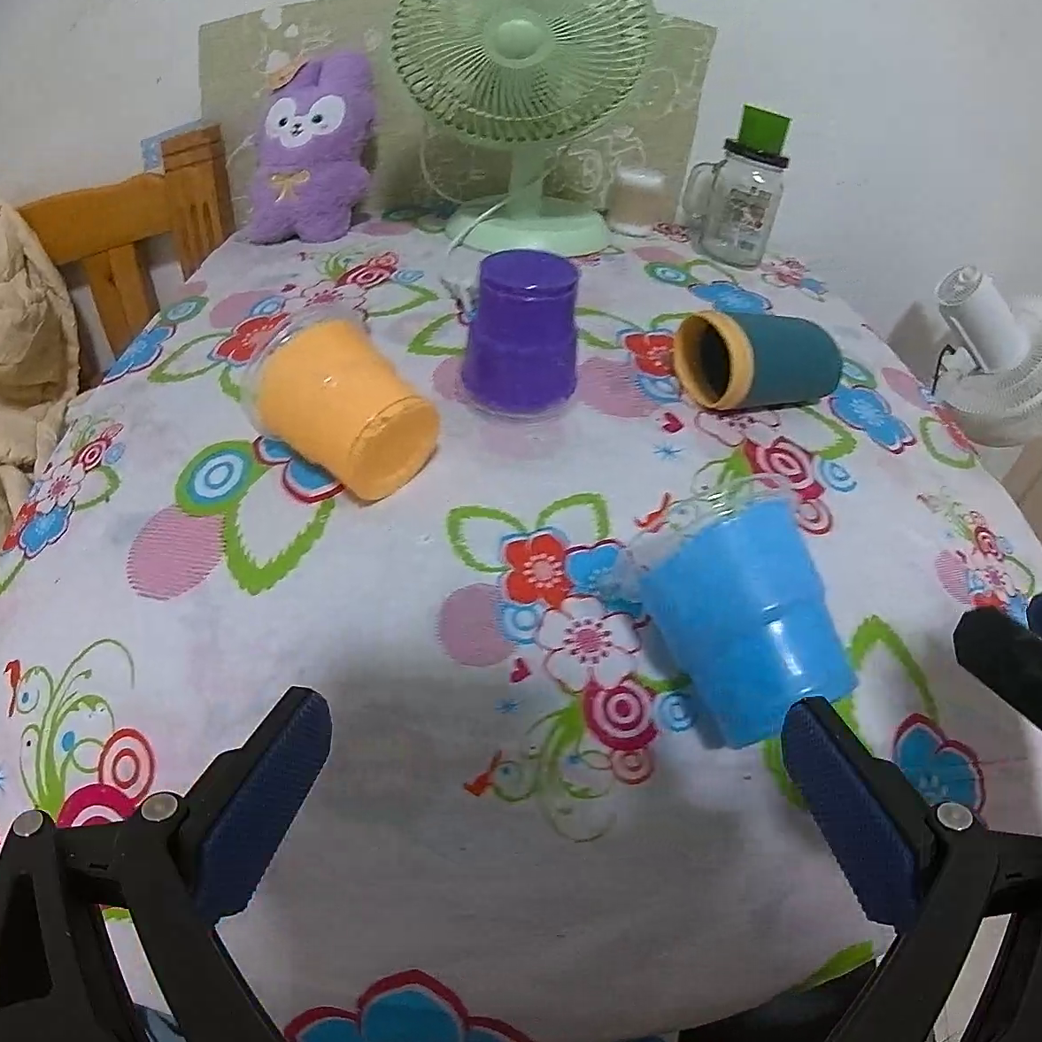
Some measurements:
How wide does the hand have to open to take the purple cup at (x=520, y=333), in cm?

5.9 centimeters

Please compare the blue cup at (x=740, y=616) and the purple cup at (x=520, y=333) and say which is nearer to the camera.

The blue cup

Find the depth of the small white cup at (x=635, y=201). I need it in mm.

520 millimeters

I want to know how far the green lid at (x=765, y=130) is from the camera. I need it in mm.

412 millimeters

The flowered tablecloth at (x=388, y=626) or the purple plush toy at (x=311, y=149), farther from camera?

The purple plush toy

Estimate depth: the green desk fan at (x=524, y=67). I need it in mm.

299 millimeters

